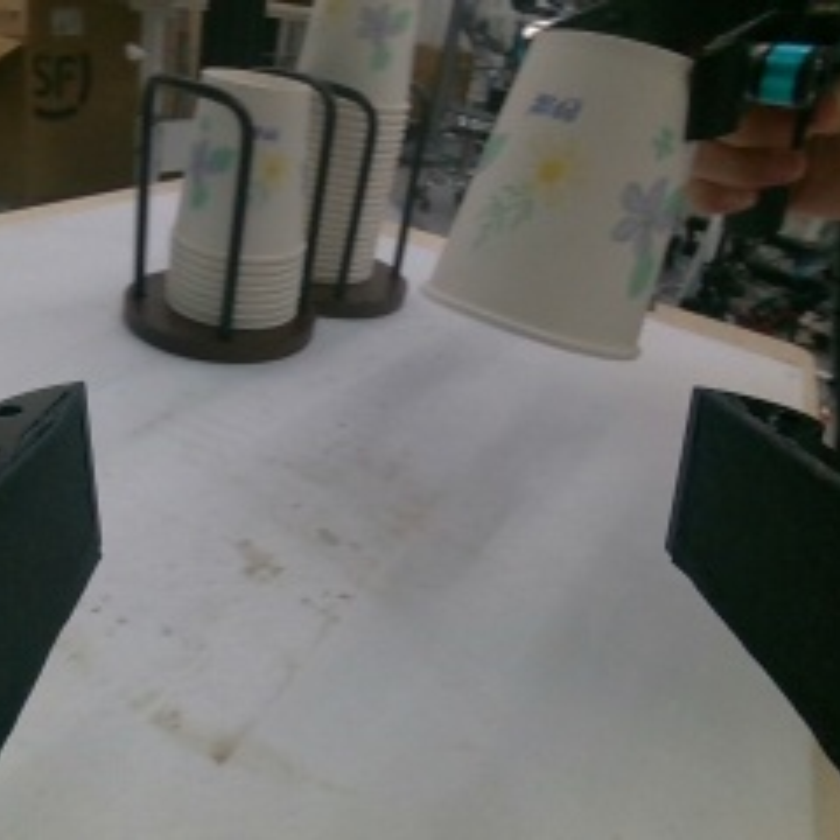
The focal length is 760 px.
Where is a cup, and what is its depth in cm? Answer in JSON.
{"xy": [568, 211], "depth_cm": 20.8}
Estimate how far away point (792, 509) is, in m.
0.079
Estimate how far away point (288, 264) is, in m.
0.400
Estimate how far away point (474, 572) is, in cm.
27.4
